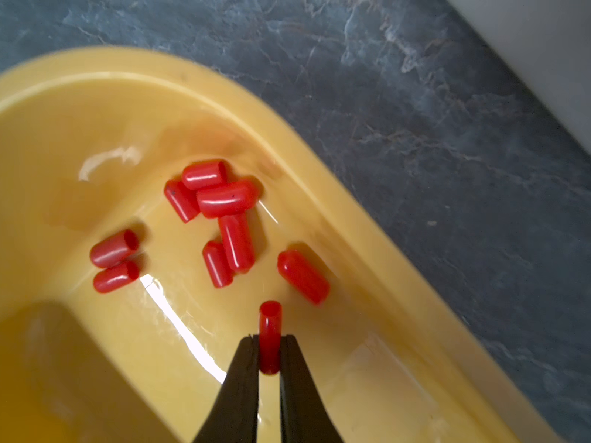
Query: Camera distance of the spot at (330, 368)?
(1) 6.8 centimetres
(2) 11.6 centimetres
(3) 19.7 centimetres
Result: (2) 11.6 centimetres
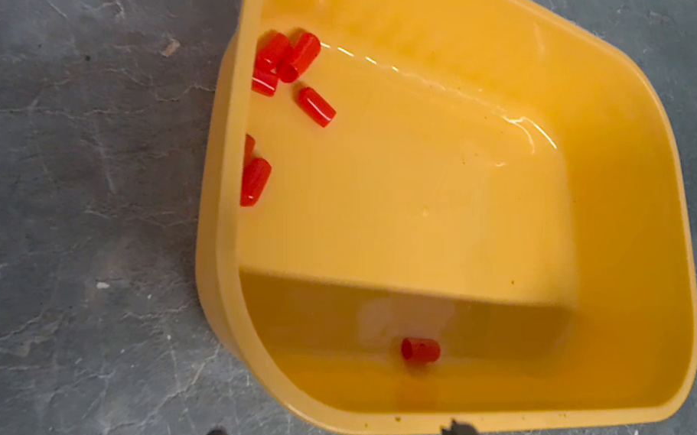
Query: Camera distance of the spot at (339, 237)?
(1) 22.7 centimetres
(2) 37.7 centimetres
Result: (1) 22.7 centimetres
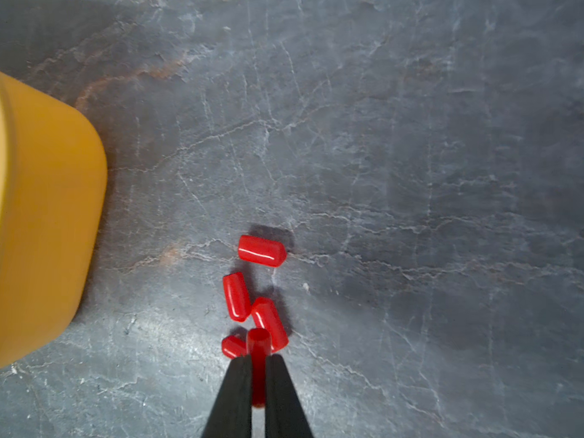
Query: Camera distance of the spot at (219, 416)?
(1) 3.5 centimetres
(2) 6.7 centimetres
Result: (2) 6.7 centimetres
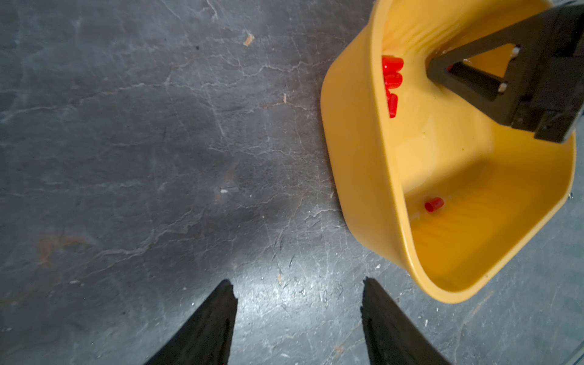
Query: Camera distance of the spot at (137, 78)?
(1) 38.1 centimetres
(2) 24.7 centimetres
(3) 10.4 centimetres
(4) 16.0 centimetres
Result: (3) 10.4 centimetres
